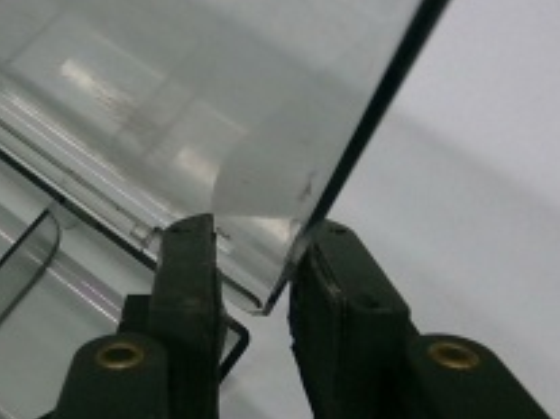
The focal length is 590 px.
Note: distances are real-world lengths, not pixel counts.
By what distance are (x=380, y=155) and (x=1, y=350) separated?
12.7cm

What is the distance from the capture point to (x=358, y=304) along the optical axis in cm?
7.9

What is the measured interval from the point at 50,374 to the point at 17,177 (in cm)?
6.1

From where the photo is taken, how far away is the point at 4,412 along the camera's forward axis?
149 mm

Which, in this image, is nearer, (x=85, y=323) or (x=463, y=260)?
(x=85, y=323)

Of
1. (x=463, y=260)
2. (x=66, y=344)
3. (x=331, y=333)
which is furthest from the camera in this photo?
(x=463, y=260)

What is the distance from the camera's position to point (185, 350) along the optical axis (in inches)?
2.93

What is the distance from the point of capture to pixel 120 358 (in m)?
0.07

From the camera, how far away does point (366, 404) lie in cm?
8.0

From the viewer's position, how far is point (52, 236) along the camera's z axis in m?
0.17

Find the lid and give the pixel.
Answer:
[269,182]

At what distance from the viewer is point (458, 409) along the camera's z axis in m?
0.06

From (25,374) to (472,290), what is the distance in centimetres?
12.9

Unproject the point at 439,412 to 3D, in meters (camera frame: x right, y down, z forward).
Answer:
(0.017, 0.021, 0.064)

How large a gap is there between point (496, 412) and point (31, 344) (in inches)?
5.16

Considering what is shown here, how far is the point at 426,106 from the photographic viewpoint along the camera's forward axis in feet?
0.65

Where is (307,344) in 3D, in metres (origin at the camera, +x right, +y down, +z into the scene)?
(0.004, 0.021, 0.094)

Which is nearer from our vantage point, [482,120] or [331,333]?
[331,333]
